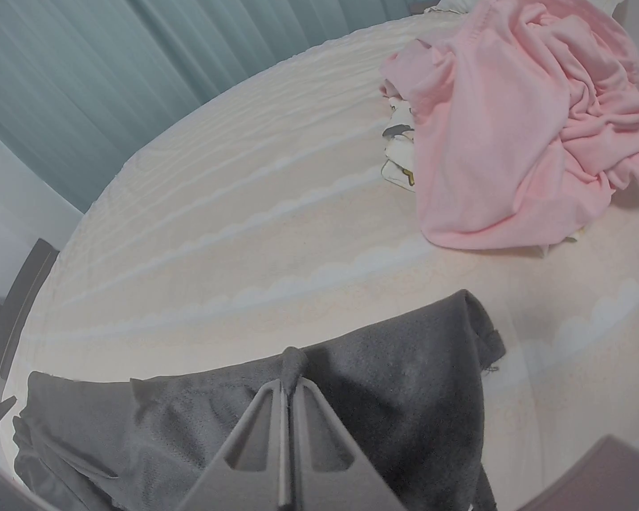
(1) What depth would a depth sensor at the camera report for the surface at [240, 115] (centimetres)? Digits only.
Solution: 43
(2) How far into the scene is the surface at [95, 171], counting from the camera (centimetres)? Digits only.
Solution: 125
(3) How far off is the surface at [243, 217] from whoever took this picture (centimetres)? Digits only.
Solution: 21
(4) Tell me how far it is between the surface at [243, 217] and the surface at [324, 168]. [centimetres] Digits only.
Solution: 9
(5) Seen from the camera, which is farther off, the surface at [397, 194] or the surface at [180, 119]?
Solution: surface at [180, 119]
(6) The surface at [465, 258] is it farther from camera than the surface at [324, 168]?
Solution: no
